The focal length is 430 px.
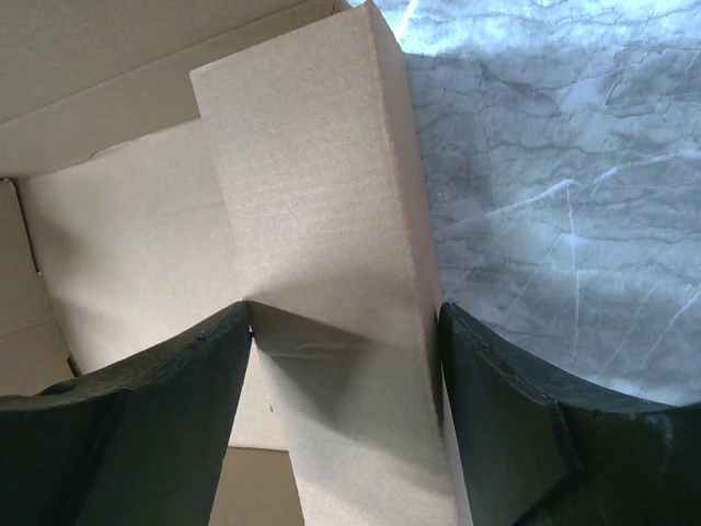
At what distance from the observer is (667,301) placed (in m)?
0.151

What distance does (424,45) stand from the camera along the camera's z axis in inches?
6.34

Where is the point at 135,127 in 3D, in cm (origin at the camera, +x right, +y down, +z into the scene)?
(-10.5, -6.3, 20.1)

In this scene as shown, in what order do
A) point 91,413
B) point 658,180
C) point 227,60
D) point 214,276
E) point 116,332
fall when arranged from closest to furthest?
1. point 91,413
2. point 227,60
3. point 658,180
4. point 214,276
5. point 116,332

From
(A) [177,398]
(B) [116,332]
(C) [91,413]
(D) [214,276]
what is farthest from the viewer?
(B) [116,332]

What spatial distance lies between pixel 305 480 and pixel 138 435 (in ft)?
0.312

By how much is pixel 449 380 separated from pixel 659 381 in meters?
0.090

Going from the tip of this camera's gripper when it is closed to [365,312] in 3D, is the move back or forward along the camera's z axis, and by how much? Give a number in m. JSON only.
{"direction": "back", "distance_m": 0.022}

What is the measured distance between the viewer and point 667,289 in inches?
5.92

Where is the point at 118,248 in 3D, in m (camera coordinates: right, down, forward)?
(-0.139, -0.007, 0.248)

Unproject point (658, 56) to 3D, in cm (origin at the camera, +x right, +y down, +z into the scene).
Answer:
(9.6, -6.5, 13.6)

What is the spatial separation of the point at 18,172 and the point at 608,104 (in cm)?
30.1

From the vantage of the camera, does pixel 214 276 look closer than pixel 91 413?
No

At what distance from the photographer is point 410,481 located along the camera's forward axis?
0.136 m

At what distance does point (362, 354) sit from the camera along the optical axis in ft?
0.430

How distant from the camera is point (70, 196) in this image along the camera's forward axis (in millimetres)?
252

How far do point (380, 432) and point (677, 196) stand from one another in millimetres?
126

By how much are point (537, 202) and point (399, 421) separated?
0.306ft

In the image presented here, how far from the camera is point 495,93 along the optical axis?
6.13 inches

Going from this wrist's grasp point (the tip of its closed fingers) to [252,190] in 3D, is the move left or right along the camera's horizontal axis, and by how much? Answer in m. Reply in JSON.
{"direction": "left", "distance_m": 0.027}

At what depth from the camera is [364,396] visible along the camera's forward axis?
0.134 meters

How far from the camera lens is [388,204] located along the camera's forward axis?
0.116m

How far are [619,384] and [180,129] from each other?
0.223 meters

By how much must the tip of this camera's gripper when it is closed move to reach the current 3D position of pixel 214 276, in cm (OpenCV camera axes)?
(-7.1, -1.0, 7.7)

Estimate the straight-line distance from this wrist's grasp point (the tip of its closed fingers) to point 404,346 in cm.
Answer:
3.1

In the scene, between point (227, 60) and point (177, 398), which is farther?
point (227, 60)
